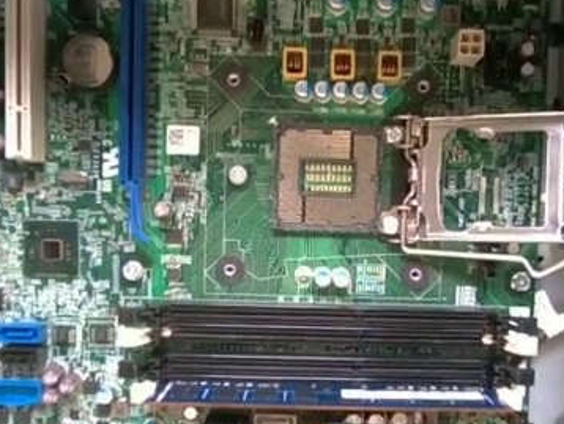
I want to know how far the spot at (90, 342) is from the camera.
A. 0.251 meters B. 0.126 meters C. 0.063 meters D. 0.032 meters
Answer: A
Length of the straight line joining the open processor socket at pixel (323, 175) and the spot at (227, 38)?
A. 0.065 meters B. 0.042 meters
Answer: A
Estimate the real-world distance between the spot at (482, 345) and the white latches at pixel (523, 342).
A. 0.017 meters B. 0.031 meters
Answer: A
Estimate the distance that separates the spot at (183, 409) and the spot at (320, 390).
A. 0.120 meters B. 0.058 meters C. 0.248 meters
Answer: B
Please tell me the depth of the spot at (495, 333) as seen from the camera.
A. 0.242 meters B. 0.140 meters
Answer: A
